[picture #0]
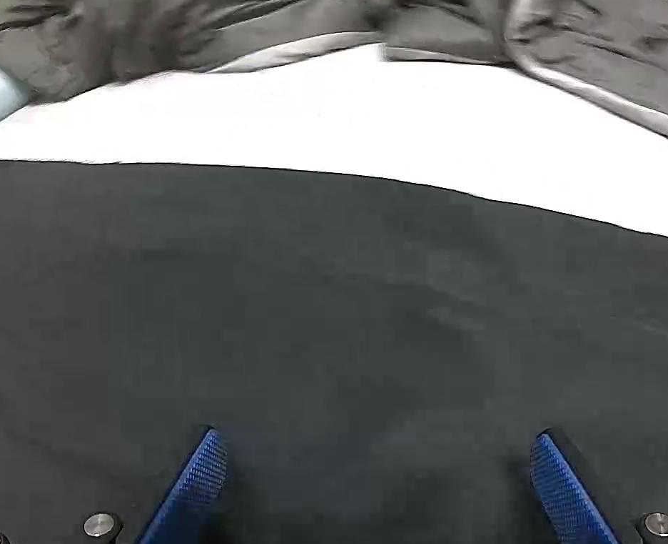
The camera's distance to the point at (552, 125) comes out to 16.1 in.
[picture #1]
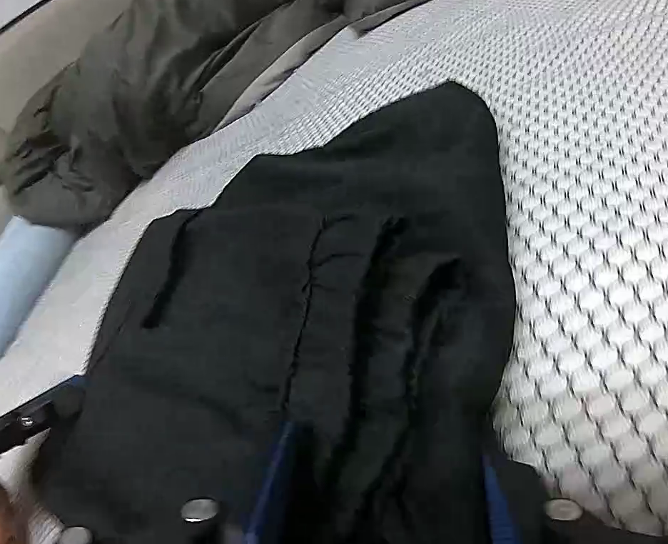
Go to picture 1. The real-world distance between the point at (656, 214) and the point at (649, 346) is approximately 2.4 in.
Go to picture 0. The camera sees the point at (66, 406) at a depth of 6.3 in.
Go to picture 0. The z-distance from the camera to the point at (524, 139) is 14.8 in.
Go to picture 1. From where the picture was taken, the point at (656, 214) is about 5.3 in away.
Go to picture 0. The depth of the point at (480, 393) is 6.0 in.
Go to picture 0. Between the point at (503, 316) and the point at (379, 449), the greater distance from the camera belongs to the point at (503, 316).
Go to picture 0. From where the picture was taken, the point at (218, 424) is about 6.0 in away.
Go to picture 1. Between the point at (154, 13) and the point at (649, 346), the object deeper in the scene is the point at (154, 13).
